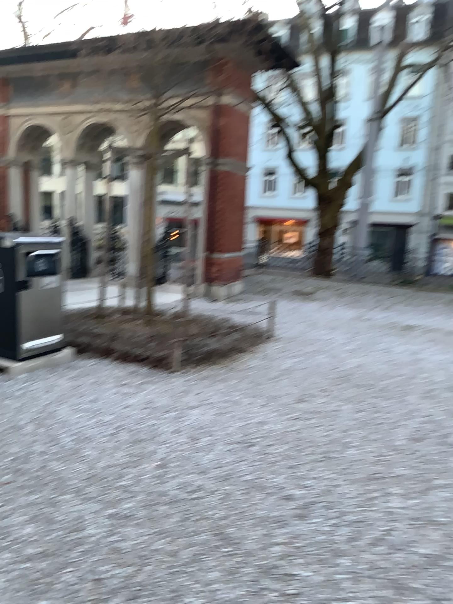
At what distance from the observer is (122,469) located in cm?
314

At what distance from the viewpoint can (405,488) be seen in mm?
3096

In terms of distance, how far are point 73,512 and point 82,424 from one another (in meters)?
1.18

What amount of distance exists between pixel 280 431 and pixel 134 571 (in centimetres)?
184

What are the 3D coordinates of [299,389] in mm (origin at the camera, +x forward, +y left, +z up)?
(4922, -729, -925)

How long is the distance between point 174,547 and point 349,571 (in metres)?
0.83

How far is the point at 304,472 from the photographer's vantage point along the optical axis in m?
3.24

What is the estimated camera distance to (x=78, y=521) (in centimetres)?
258

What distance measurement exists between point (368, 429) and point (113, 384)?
2.38 meters

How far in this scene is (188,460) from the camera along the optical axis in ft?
10.9

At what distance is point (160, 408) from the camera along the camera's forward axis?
4.27 m

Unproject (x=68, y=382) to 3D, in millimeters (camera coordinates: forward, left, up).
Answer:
(4781, 1503, -831)

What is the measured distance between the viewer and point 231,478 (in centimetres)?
310

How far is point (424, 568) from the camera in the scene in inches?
92.2

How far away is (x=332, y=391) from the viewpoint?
16.0 feet

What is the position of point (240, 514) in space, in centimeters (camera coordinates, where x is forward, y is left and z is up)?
(271, -8, -119)
